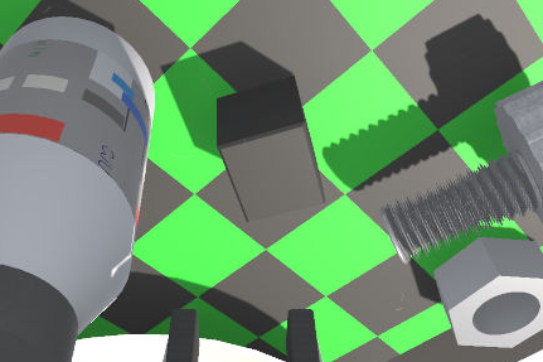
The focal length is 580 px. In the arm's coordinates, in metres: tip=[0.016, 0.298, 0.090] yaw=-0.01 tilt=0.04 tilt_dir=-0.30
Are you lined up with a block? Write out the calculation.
Block: pixel (268, 149)
Where the gripper would land: (236, 188)
Gap right in the picture ≈ 0.009 m
Gap up in the picture ≈ 0.013 m
Picture right, in the arm's axes = (cos(yaw), sin(yaw)) = (cos(-0.01), sin(-0.01)) = (1.000, -0.010)
Picture up, in the arm's axes = (-sin(yaw), cos(yaw)) = (0.010, 1.000)
Move = gap right × picture right + gap up × picture up = 0.009 × (1.000, -0.010) + 0.013 × (0.010, 1.000) = (0.009, 0.013) m
Target = tip + move = (0.016, 0.298) + (0.009, 0.013) = (0.025, 0.311) m
Length of the move = √(0.009² + 0.013²) = 0.016 m
Lined up (within 0.02 m)? 0.016 < 0.02, so yes
